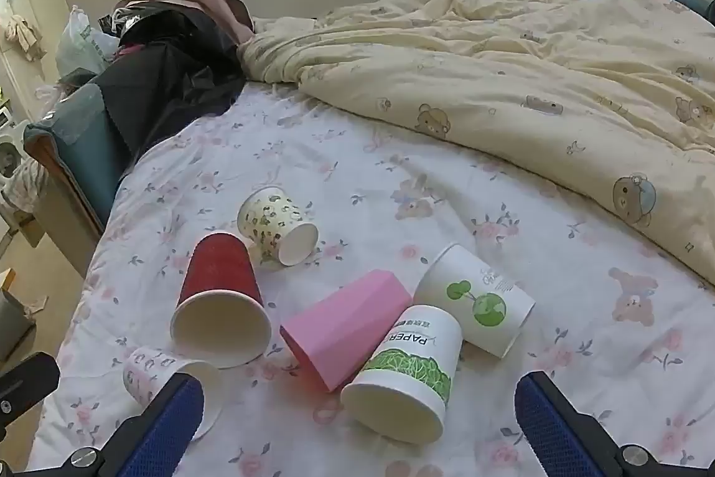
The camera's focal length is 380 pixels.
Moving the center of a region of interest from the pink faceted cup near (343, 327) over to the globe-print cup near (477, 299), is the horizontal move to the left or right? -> Right.
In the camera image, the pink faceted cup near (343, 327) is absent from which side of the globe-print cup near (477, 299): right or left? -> Right.
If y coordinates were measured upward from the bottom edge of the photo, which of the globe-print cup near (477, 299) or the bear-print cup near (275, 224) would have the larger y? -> The bear-print cup.
